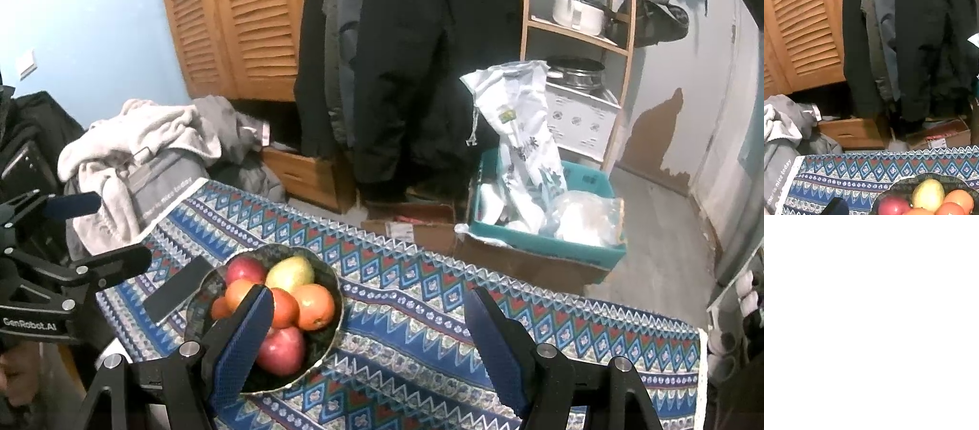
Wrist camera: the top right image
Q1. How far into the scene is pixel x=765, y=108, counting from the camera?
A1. 56.8 cm.

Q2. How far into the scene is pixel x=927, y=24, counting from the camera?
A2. 50.1 cm.

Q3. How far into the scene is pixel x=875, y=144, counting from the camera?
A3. 96.4 cm.

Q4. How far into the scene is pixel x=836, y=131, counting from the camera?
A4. 98.2 cm.

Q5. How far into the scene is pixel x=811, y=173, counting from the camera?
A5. 49.1 cm.

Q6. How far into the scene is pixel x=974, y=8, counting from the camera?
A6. 53.8 cm.

